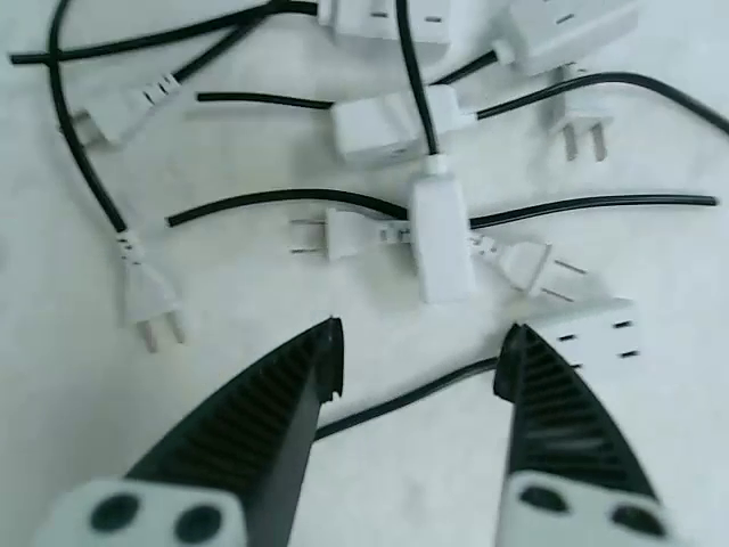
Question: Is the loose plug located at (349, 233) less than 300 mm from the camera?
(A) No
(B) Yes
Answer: B

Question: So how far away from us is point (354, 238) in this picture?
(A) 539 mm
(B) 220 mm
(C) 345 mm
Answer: B

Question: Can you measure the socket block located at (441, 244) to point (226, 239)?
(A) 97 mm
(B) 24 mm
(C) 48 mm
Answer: A

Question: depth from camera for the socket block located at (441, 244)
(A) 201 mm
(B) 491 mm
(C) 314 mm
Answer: A

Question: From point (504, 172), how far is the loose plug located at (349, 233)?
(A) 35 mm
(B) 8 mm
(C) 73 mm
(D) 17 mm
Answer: C

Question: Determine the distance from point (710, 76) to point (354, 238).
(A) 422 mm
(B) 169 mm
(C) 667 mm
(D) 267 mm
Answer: B

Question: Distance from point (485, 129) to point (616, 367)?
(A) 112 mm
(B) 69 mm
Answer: A

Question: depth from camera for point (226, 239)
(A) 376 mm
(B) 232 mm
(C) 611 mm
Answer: B

